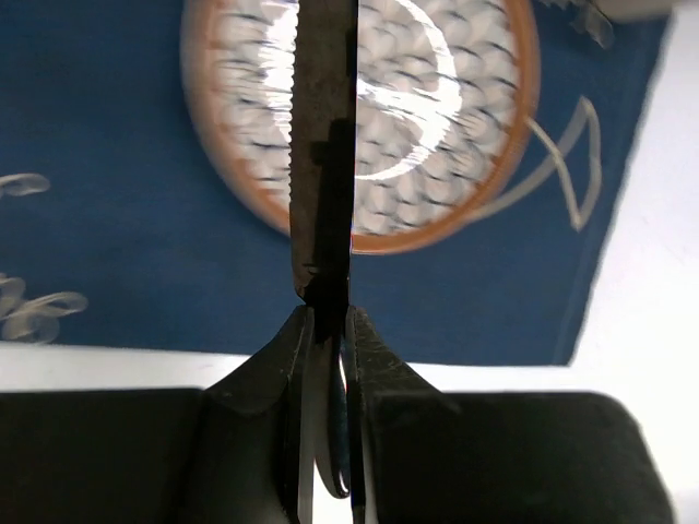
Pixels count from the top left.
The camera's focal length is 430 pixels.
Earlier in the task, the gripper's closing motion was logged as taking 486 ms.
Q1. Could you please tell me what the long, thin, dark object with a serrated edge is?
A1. A knife, seen mostly as its blade

Q2. What's the distance from my viewpoint to the point at <639, 400>? Roughly is fine.
A2. ~17 inches

Q3. Length of the straight line joining the thin dark knife near <324, 164> and the point at <191, 265>? Roughly is fine.
A3. ~7 inches

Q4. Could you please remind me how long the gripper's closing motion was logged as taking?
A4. The gripper's closing motion was logged as taking 486 ms.

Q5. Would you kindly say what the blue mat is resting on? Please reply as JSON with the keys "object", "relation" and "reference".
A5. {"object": "blue mat", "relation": "on", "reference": "white surface"}

Q6. Would you say the point at <612, 69> is behind the point at <259, 257>, depth-wise, from the camera's view? True or false?
A6. True

Q7. Judging by depth only, is the thin dark knife near <324, 164> nearer to the viewer than the point at <307, 350>? True or false?
A7. False

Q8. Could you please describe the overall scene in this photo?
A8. A black gripper at the bottom of the view is holding a long, dark blade with a serrated edge. Behind it, a blue mat with pale line designs and a round, brown-rimmed, scale-patterned area lies on a white surface. A bright, glossy reflection shows on the round area, and parts of the picture are blurry.

